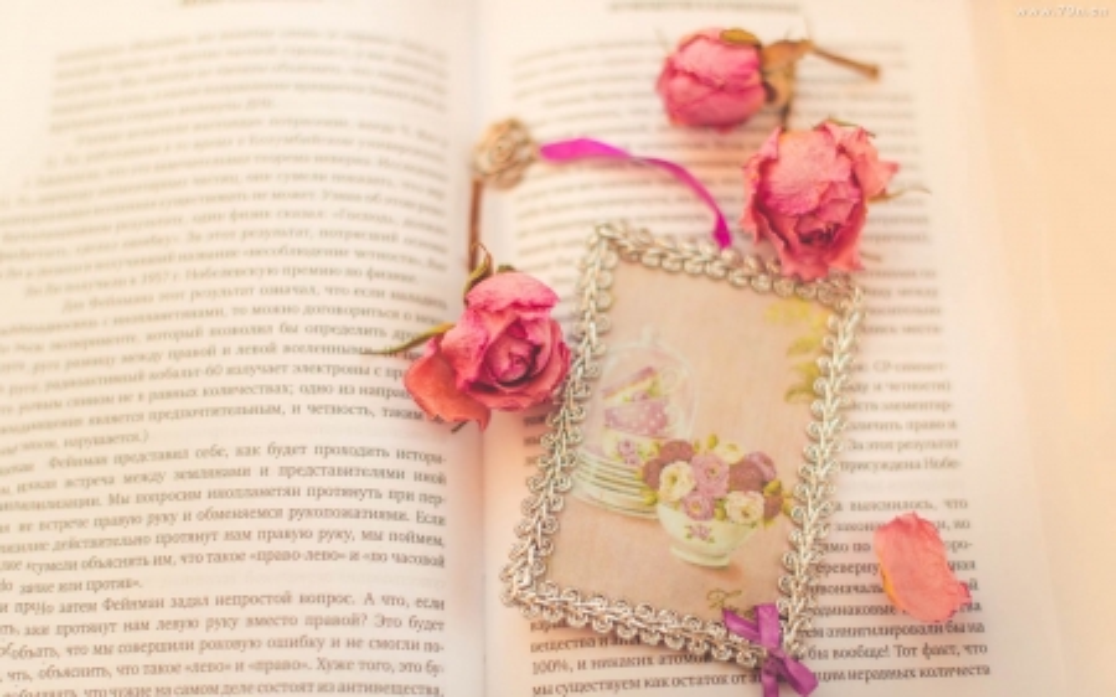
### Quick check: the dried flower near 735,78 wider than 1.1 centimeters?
yes

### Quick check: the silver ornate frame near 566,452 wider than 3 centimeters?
yes

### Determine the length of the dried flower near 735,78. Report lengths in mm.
Maybe 51 millimeters.

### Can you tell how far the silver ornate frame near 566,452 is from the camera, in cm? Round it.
I'd estimate 30 centimeters.

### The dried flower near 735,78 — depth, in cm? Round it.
About 32 centimeters from the camera.

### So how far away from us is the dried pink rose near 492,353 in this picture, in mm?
The camera is 289 millimeters from the dried pink rose near 492,353.

